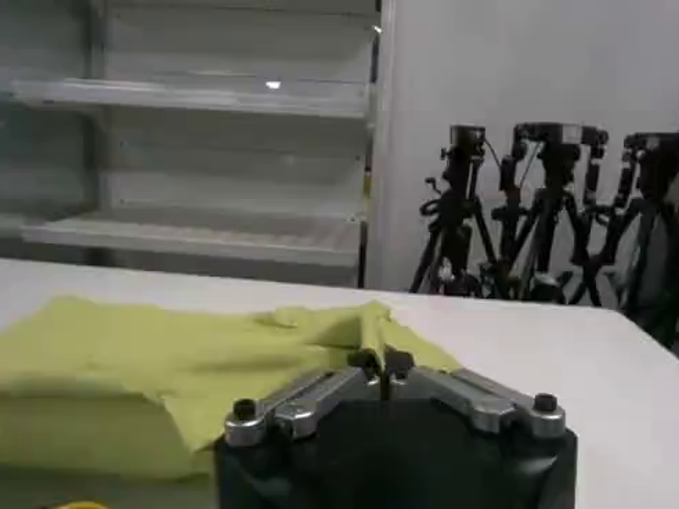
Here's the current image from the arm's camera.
Question: Would you say pixel <137, 480> sits under 0.2 m away from the camera? (Y/N)
Answer: N

Question: Would you say pixel <661, 75> sits under 0.95 m away from the camera? (Y/N)
Answer: N

Question: Would you say pixel <614, 369> sits under 0.23 m away from the camera? (Y/N)
Answer: N

Question: Would you say pixel <498, 216> sits under 2 m away from the camera? (Y/N)
Answer: Y

Question: Would you say pixel <228, 226> sits under 3 m away from the camera? (Y/N)
Answer: Y

Question: Would you say pixel <53, 429> sits under 0.14 m away from the camera? (Y/N)
Answer: N

Question: At what distance from the camera does pixel <183, 304> appear, in metres? Reply in plain English.
Answer: Depth: 0.622 m.

Question: Let me check the distance from pixel <614, 369> to pixel <183, 304>. I need it in metres. Reply in plain English.
Answer: I get 0.534 m.

